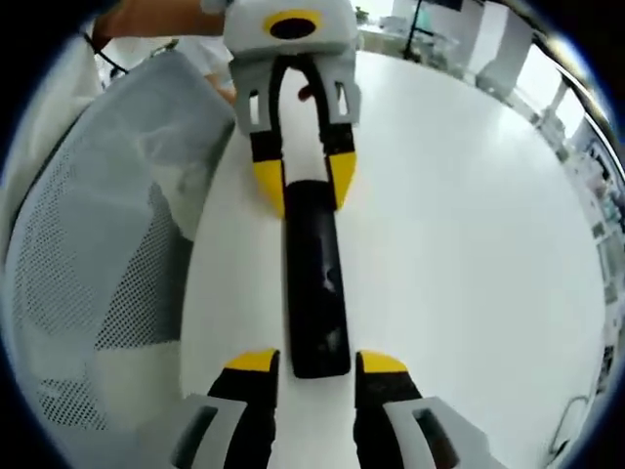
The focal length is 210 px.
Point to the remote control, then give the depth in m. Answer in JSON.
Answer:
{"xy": [314, 278], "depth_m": 0.142}

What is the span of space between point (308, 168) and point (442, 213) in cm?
14.3

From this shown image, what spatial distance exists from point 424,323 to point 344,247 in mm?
89

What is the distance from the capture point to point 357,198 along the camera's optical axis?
0.593ft

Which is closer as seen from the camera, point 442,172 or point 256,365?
point 256,365

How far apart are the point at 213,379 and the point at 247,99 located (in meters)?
0.211

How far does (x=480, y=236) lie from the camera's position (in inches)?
6.58

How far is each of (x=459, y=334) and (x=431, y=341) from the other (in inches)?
1.21

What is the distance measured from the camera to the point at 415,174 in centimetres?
19.5

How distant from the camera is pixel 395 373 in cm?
7.4

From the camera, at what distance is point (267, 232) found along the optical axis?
167 millimetres

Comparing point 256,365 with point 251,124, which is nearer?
point 256,365

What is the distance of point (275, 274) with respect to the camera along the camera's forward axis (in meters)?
0.154

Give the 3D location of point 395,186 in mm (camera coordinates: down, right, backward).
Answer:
(-63, 81, -188)

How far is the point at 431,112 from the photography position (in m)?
0.258

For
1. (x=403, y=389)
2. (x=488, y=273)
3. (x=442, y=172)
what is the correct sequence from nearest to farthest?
(x=403, y=389) < (x=488, y=273) < (x=442, y=172)

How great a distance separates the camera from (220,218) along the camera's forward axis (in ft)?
0.567

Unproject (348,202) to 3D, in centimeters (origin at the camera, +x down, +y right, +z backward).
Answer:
(-4.2, 3.0, -17.9)
